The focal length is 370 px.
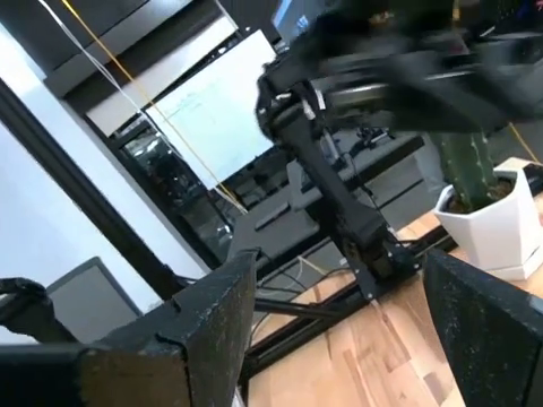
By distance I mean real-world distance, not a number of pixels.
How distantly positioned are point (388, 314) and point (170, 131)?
3200mm

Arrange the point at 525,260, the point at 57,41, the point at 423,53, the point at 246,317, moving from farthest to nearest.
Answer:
the point at 57,41
the point at 525,260
the point at 423,53
the point at 246,317

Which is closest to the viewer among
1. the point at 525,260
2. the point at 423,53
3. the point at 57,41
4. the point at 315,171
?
the point at 423,53

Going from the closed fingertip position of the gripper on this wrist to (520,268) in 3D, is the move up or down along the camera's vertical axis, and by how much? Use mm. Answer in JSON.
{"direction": "down", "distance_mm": 82}

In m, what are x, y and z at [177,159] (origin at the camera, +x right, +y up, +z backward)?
(-0.921, 0.430, -3.717)

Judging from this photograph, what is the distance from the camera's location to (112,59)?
3460 mm

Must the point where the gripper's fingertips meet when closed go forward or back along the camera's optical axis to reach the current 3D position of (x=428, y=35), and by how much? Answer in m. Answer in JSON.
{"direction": "forward", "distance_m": 0.190}

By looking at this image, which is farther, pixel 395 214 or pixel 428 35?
pixel 395 214

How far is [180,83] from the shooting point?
11.275ft

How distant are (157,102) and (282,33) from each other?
2.36 meters

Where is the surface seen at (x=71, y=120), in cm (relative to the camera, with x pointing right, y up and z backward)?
(-188.1, 78.9, -363.8)

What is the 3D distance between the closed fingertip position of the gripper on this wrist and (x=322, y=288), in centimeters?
80.1

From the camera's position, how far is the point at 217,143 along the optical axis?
3.50m

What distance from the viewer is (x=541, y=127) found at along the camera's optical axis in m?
2.73

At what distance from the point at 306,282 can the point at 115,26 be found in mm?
3350

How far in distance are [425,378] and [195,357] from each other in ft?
1.81

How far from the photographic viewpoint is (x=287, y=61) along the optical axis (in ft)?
1.66

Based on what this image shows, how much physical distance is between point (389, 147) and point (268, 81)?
564 millimetres

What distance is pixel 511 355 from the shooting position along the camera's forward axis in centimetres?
6.2

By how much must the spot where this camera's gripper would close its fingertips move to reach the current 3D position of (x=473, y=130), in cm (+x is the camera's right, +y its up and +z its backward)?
(12.4, 7.1, -14.2)

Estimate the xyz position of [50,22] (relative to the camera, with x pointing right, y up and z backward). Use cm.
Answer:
(-193.9, 160.1, -339.4)

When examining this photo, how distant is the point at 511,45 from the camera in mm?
279

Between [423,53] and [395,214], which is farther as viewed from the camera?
[395,214]

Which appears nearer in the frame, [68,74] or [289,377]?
[289,377]

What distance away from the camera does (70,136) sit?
142.13 inches

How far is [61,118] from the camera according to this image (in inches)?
141.41

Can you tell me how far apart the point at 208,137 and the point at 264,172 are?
1.997ft
